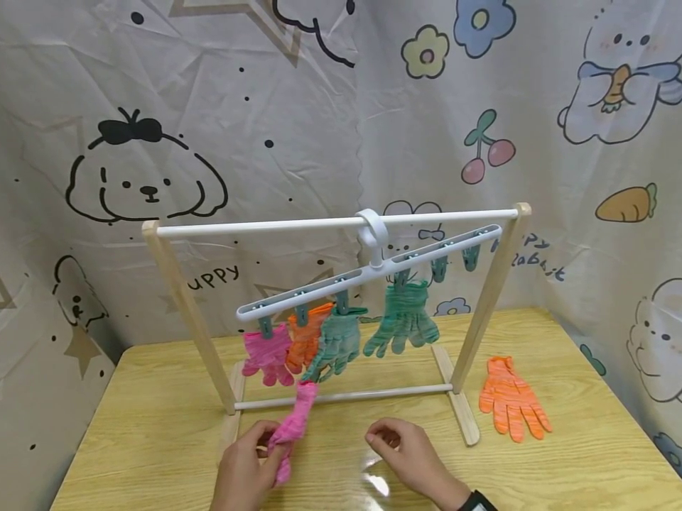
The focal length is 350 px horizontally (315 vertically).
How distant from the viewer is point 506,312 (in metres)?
0.884

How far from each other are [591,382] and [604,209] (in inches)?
15.29

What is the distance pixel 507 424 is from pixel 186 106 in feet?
2.593

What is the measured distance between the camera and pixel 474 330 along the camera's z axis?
0.566 meters

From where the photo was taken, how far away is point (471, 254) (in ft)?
1.694

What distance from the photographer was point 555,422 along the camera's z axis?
2.088 feet

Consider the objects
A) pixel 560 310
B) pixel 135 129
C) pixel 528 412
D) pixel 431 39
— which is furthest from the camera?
pixel 560 310

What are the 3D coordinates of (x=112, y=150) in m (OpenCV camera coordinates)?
(-0.330, -0.168, 0.527)

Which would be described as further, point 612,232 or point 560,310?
point 560,310

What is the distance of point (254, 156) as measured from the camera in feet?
1.838

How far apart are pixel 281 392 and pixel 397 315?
1.036 ft

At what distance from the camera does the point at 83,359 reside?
0.651 metres

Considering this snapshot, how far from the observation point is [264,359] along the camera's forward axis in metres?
0.518

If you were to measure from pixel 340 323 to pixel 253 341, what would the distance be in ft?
0.405

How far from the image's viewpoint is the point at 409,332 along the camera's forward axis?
0.592 metres

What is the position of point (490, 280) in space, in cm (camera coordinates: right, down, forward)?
(21.6, 4.1, 50.3)

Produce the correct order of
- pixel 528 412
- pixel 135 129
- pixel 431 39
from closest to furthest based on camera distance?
pixel 431 39 < pixel 135 129 < pixel 528 412

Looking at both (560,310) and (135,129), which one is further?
(560,310)

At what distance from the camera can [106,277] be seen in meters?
0.684

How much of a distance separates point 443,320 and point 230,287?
48.8cm

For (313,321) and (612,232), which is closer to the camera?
(313,321)

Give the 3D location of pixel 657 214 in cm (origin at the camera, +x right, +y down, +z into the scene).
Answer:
(51.3, -7.4, 55.0)

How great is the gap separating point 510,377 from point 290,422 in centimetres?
47.1
